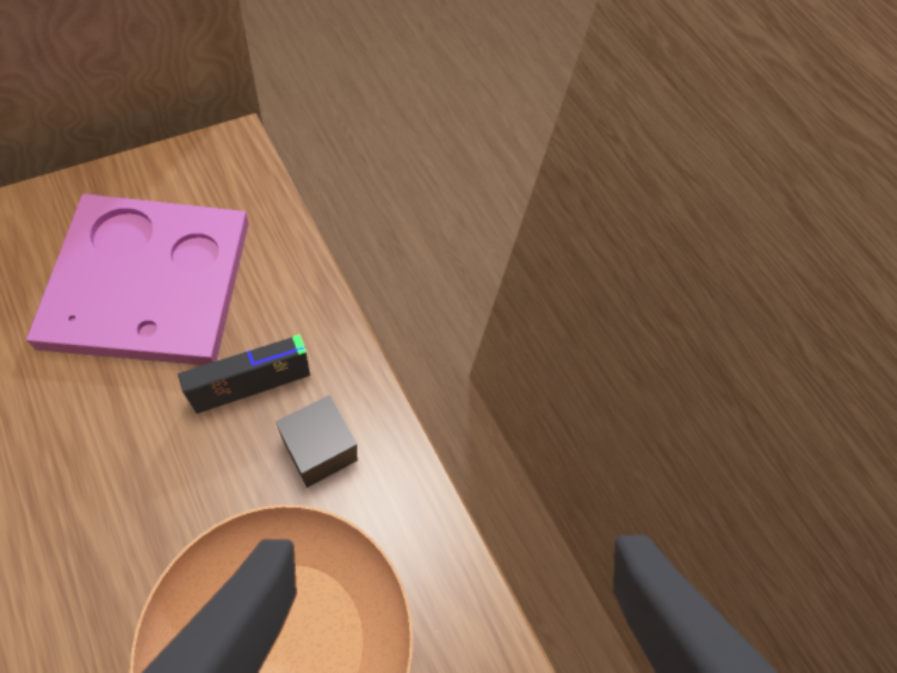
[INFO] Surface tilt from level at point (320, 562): 50 degrees
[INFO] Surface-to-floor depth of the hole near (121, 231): 0.7 centimetres
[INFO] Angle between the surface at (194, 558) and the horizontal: 71 degrees
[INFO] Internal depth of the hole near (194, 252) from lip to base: 0.6 centimetres
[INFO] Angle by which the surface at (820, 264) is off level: 90 degrees
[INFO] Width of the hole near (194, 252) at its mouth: 3.3 centimetres
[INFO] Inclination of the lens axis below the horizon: 63 degrees
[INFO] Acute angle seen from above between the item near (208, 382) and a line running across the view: 23 degrees
